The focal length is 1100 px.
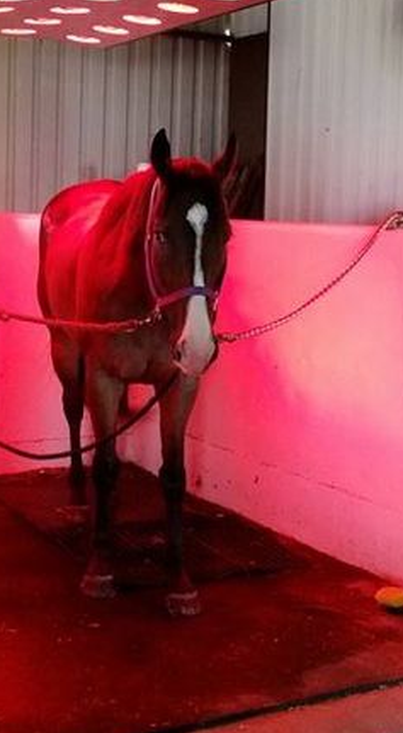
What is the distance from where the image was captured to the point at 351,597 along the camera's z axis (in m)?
4.23

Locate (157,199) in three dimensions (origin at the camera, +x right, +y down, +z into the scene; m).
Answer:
(-0.16, -0.59, 3.88)

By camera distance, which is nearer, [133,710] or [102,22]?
[133,710]

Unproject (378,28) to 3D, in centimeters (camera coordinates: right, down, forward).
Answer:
(91, -175, 554)

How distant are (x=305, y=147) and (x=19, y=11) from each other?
219cm

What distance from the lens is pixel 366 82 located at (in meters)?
5.65

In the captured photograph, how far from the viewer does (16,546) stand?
478cm

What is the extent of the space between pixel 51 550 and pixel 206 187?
182 centimetres

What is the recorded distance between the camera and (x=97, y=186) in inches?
216

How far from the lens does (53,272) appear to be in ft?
17.4

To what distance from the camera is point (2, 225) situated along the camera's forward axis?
5.91 metres

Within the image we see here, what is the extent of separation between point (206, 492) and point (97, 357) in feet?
5.03

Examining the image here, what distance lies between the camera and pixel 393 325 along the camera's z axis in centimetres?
430

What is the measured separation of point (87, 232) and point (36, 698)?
2201mm

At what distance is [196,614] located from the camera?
4.00m

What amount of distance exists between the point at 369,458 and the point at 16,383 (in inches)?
91.6

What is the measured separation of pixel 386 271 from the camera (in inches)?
170

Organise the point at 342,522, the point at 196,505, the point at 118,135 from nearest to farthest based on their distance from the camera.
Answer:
the point at 342,522
the point at 196,505
the point at 118,135

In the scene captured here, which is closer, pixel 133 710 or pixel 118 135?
pixel 133 710

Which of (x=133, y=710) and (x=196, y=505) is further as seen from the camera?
(x=196, y=505)

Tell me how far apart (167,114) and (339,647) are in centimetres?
437

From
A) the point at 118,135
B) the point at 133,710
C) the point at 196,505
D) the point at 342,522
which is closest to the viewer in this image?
the point at 133,710

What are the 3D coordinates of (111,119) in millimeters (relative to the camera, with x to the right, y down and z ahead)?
(-581, -1588, 6977)
